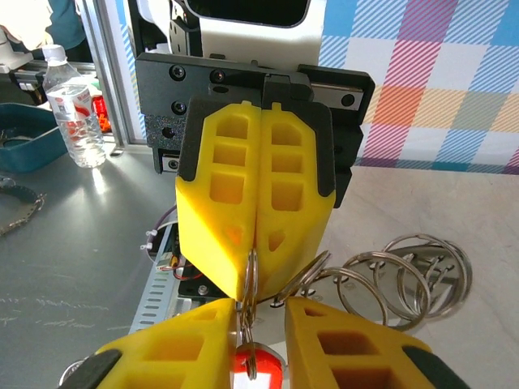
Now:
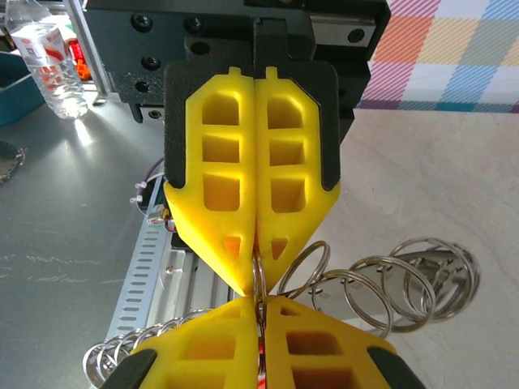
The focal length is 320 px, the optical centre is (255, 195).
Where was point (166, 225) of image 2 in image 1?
[174, 273]
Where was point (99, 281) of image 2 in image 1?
[105, 327]
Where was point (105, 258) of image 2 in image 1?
[113, 303]
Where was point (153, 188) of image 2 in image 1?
[163, 235]
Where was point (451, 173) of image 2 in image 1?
[448, 230]
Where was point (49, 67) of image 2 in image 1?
[76, 122]
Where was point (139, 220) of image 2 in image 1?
[148, 267]
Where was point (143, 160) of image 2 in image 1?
[155, 209]
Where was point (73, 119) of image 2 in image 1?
[91, 168]
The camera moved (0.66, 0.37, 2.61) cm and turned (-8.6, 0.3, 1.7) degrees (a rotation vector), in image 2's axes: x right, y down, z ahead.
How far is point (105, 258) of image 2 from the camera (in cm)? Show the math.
In image 1: (113, 303)
Lens distortion: small
Without the rotation = (113, 303) rotated by (8.6, -0.3, -1.7) degrees = (119, 256)
Disparity in x = 119 - 105 = 14 px
Pixels from centre = 119 - 255 = -136 px
Depth = (focal length * move right - pixels from centre * move ahead) / disparity = (320 * 0.66 - (-136) * 2.61) / 14 = (211.2 - (-354.96)) / 14 = 566.16 / 14 = 40.4 cm
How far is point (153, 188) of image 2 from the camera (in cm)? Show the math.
In image 1: (163, 235)
Lens distortion: small
Without the rotation = (163, 235) rotated by (8.6, -0.3, -1.7) degrees = (162, 190)
Disparity in x = 162 - 153 = 9 px, too small to triangulate
Estimated depth ~ 49.9 cm
